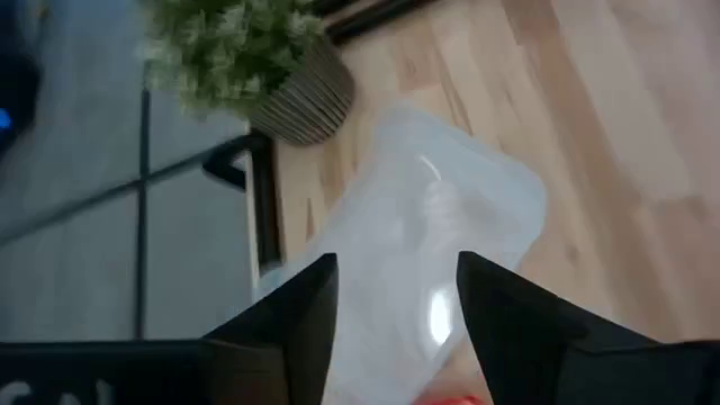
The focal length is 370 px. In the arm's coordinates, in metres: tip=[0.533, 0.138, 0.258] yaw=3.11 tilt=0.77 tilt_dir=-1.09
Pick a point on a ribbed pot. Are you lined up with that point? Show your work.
Ribbed pot: pixel (300, 114)
Where the gripper would land if it went straight down: (496, 303)
Error right in the picture ≈ -0.173 m
Error up in the picture ≈ 0.200 m
Picture right, in the arm's axes = (cos(yaw), sin(yaw)) = (cos(3.11), sin(3.11)) = (-1.000, 0.032)
Picture up, in the arm's axes = (-sin(yaw), cos(yaw)) = (-0.032, -1.000)
Move = error right * picture right + error up * picture up = -0.173 * (-1.000, 0.032) + 0.200 * (-0.032, -1.000) = (0.167, -0.206) m
New position = tip + move = (0.533, 0.138) + (0.167, -0.206) = (0.700, -0.068) m
Distance to move = sqrt(0.167^2 + (-0.206)^2) = 0.265 m
Lined up (within 0.02 m)? 0.265 >= 0.02, so no
